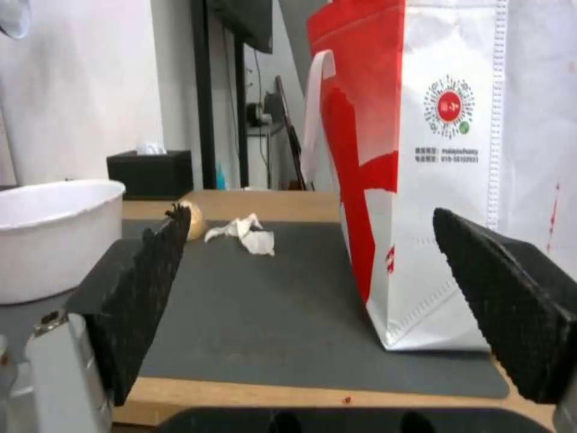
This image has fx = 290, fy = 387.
Question: So how far away from us is the spot at 35,197 in this picture?
Answer: 53.0 cm

Question: Taking the spot at 187,383 as the reference, how far behind it is the spot at 282,68 in depth?
Answer: 256.4 cm

Question: Estimate how far the spot at 35,197 lies from the spot at 372,316 in the physical scene.
Answer: 60.6 cm

Question: depth from camera for the spot at 372,316
Answer: 33.8 cm

Question: Say whether the spot at 526,254 sits closer to the lens than the spot at 203,352 does. (Y/N)
Answer: Y

Question: Can you tell if the spot at 523,325 is more than 12 cm away from the camera? (Y/N)
Answer: N

